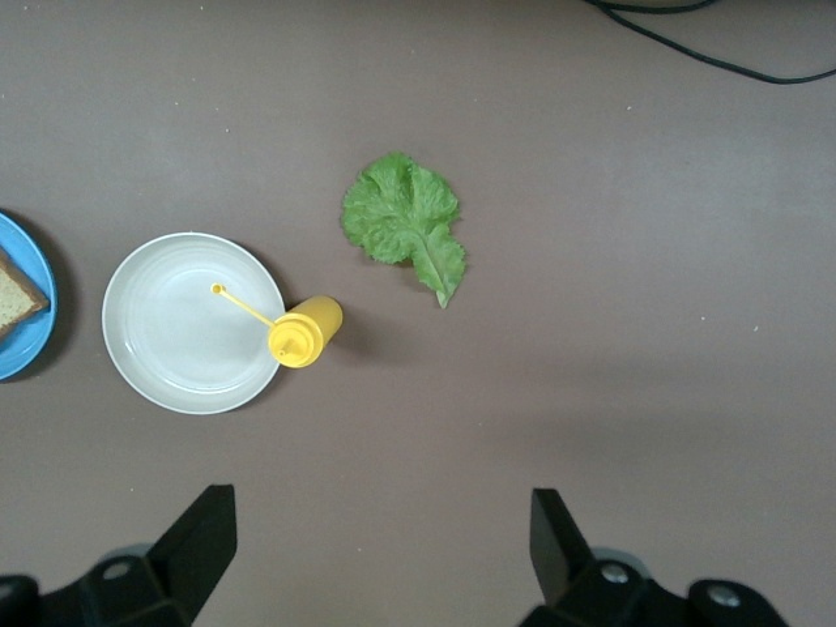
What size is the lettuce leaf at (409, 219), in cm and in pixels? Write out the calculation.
True size: about 14.2 cm
Endpoints: (355, 182), (464, 257)
Apparent size = sqrt((464 - 355)^2 + (257 - 182)^2) = 132 px
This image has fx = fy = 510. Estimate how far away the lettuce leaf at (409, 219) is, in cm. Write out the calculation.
Depth = focal length * true size / apparent size = 510 * 14.2 / 132 = 54.9 cm
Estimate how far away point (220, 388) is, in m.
0.567
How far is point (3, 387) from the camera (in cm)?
57.3
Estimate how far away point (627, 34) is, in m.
0.531
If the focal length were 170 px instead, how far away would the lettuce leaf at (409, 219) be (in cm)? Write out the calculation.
Depth = focal length * true size / apparent size = 170 * 14.2 / 132 = 18.3 cm
